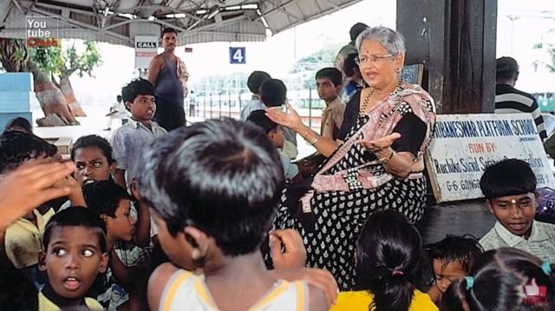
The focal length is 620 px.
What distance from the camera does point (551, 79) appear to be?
23.0 meters

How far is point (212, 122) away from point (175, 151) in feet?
0.38

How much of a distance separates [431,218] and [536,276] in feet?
6.29

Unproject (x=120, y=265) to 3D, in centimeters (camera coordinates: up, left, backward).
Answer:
(-51, 73, -286)

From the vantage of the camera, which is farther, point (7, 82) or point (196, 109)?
point (196, 109)

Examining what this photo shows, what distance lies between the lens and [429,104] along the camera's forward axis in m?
3.00

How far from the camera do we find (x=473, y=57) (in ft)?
14.3

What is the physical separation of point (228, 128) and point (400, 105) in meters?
1.82

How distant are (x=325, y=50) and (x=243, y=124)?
2359 cm

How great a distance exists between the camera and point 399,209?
301 cm

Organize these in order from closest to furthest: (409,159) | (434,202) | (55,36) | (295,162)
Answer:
(409,159), (434,202), (295,162), (55,36)

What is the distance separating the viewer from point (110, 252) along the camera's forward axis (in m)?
2.80

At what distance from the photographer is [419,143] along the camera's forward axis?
2910 mm

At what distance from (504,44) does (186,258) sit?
2110cm

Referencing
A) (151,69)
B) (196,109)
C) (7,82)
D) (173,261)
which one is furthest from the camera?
(196,109)

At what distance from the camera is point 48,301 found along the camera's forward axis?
2.14m

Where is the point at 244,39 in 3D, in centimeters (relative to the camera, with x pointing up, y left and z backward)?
(277, 78, -1482)

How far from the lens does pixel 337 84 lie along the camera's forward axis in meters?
5.16

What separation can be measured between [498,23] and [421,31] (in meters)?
0.60

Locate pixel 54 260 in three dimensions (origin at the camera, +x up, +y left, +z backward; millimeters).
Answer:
(-374, 799, -2217)

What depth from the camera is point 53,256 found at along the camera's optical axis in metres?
2.23

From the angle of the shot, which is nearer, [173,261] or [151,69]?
[173,261]

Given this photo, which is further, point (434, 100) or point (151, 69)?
point (151, 69)
